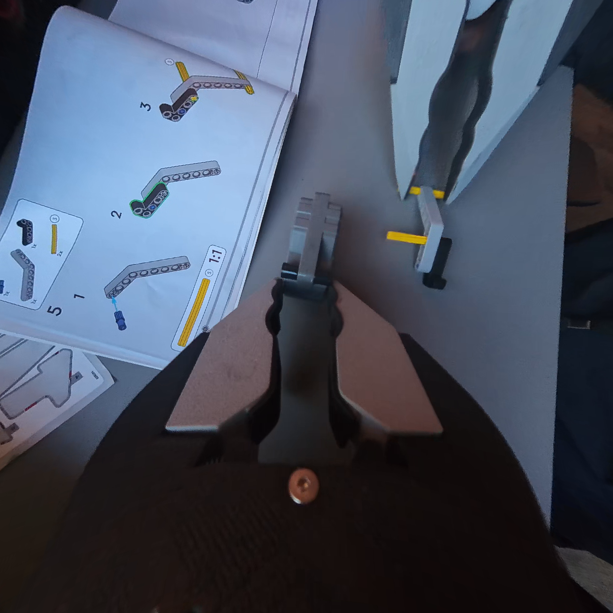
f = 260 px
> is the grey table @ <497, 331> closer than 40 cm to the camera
Yes.
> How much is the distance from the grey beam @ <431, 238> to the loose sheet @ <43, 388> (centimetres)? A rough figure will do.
23 cm.
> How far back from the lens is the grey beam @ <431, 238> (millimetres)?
157 mm.
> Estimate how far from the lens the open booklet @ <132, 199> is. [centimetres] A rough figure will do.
15 cm.
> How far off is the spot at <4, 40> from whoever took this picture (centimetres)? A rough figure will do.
13 cm.
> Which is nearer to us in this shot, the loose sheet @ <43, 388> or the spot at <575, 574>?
The loose sheet @ <43, 388>.
